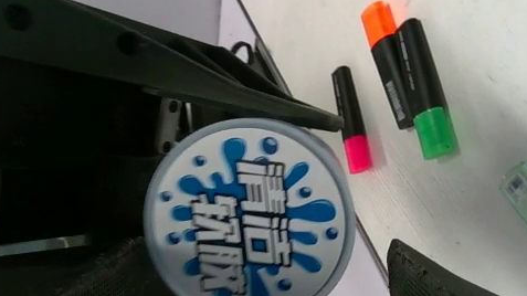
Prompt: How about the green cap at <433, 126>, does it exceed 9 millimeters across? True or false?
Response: True

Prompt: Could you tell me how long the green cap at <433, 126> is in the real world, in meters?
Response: About 0.03 meters

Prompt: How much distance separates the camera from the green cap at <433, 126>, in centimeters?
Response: About 31 centimeters

